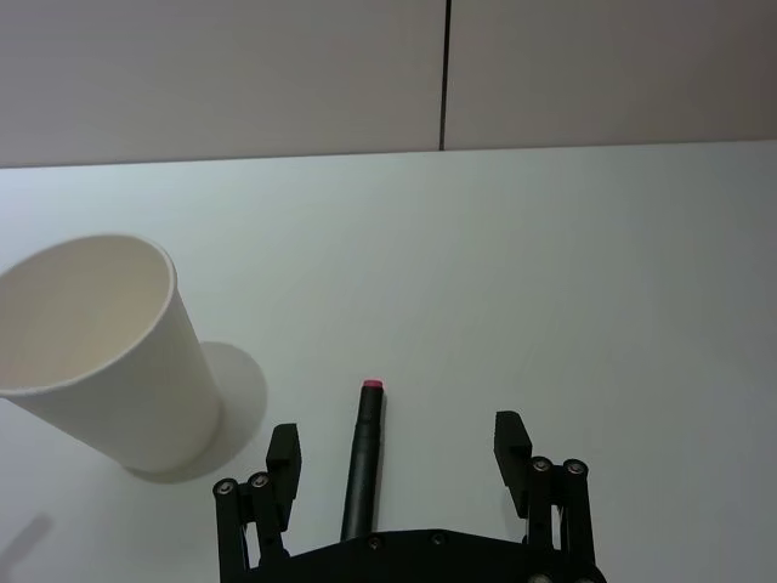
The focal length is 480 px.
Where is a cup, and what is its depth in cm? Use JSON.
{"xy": [139, 389], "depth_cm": 20.6}
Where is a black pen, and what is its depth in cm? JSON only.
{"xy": [366, 450], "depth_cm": 26.9}
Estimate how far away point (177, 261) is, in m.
0.39
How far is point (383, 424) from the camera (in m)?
0.30
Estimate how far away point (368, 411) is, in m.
0.28
